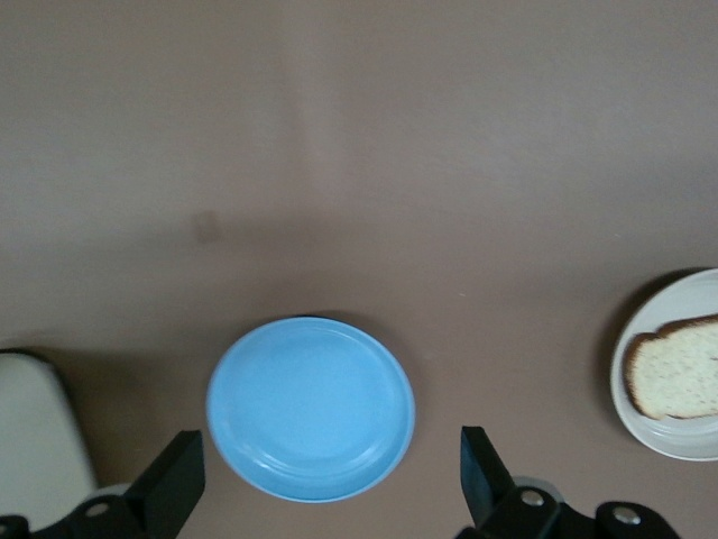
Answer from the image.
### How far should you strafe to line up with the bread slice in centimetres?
30.8 cm right.

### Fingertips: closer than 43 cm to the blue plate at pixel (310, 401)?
Yes.

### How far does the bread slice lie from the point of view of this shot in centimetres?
41.6 cm.

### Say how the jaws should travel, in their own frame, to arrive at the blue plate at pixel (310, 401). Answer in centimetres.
4.3 cm left, 8.9 cm down, 26.6 cm forward.

